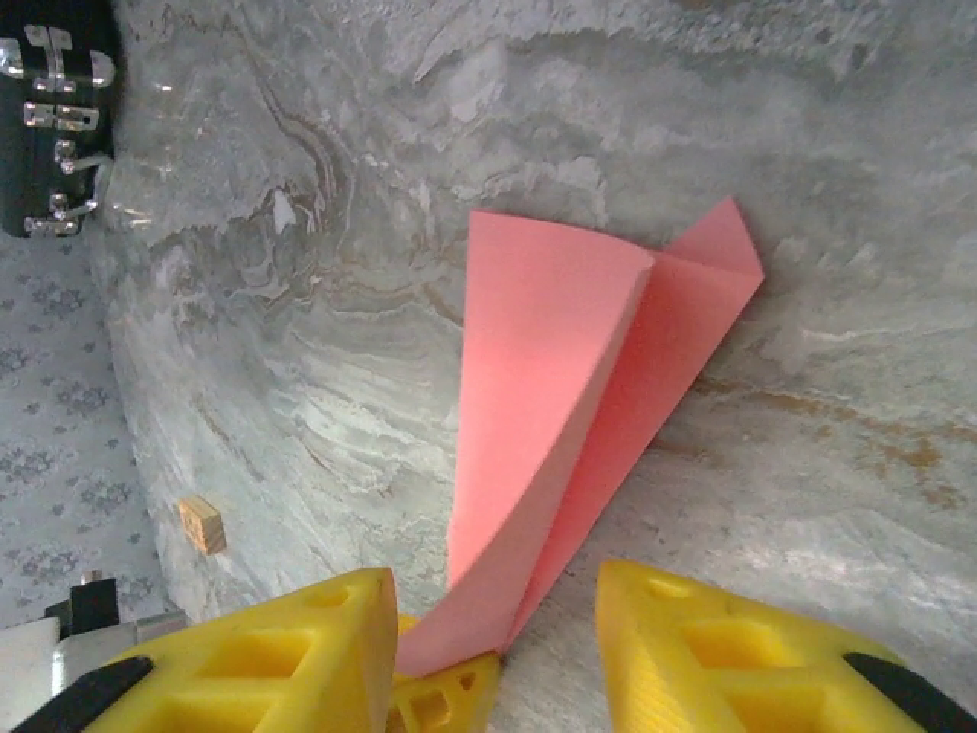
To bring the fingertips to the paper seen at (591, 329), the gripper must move 2 cm right, 2 cm up and 6 cm forward.
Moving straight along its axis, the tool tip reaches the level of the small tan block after 27 cm.
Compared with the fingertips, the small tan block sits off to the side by 21 cm left.
